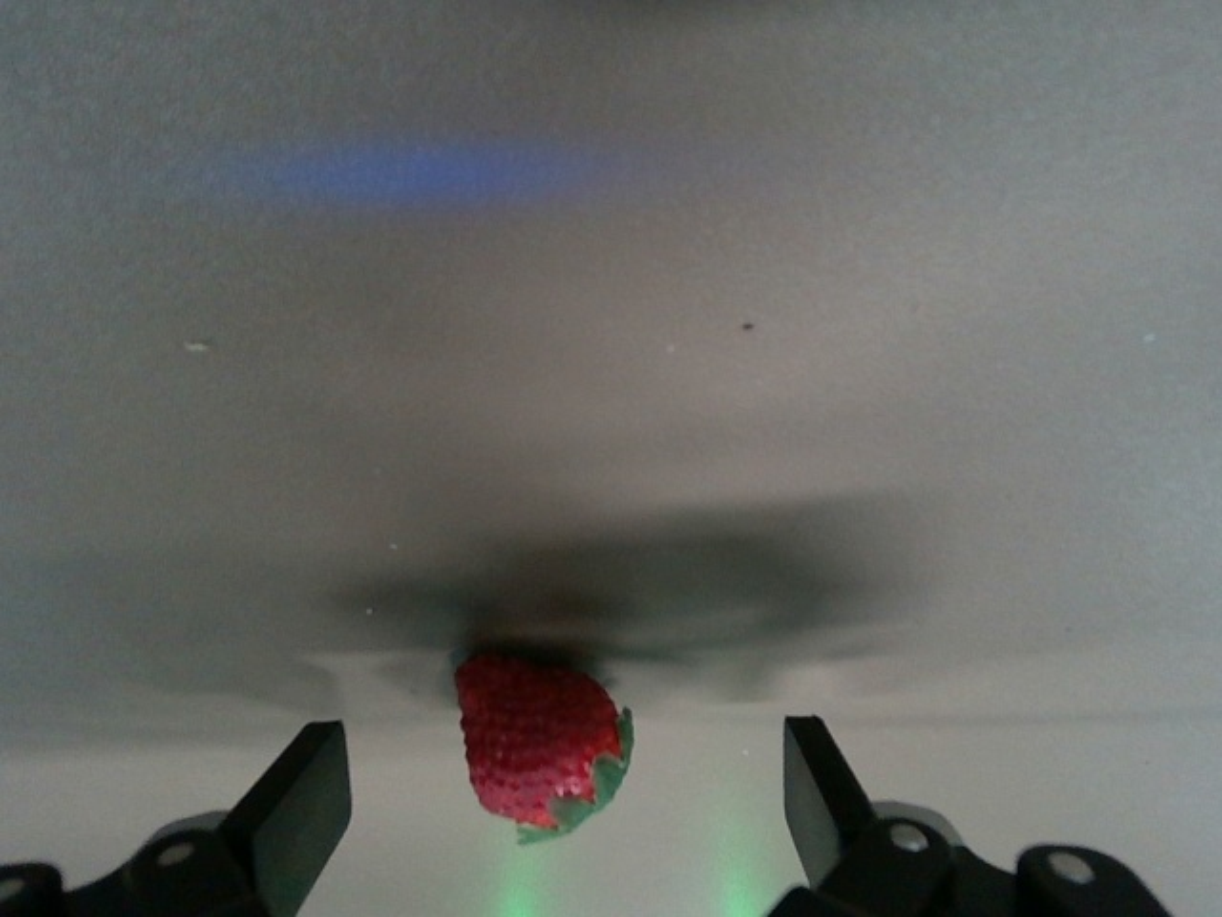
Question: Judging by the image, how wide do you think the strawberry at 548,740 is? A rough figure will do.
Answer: It's about 34 mm across.

